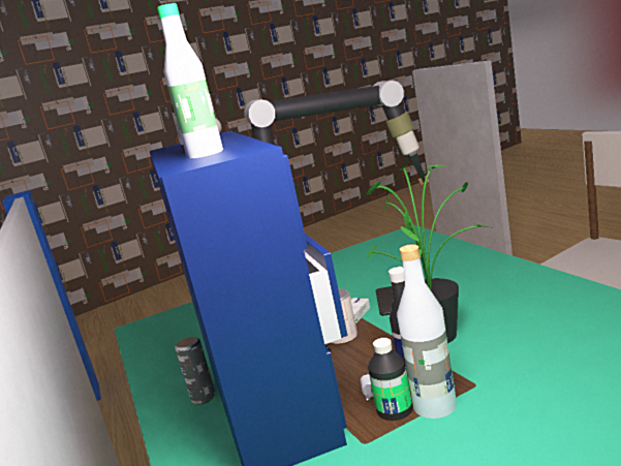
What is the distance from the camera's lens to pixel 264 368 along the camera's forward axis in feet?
2.94

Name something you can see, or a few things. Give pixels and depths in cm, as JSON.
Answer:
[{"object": "bottle", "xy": [390, 382], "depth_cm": 98.7}, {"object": "can", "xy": [195, 370], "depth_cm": 116.4}]

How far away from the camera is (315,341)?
91.2cm

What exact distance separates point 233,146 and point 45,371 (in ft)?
1.64

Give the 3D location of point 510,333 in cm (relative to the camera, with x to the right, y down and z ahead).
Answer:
(41.9, 21.0, 121.0)

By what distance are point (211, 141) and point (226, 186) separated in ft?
0.44

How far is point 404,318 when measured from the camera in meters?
0.95

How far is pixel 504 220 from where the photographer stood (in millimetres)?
2743

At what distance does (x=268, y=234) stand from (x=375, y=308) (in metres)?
0.67

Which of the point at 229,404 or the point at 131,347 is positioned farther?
the point at 131,347

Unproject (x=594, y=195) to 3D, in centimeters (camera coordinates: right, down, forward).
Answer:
(100.5, -13.1, 205.1)

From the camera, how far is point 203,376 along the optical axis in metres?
1.17

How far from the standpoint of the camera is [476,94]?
263.7cm

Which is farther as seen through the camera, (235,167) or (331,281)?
(331,281)

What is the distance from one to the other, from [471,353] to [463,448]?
0.29m

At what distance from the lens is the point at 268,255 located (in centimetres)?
85.7

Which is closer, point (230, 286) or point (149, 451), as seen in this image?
point (230, 286)

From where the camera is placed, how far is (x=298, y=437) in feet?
3.09
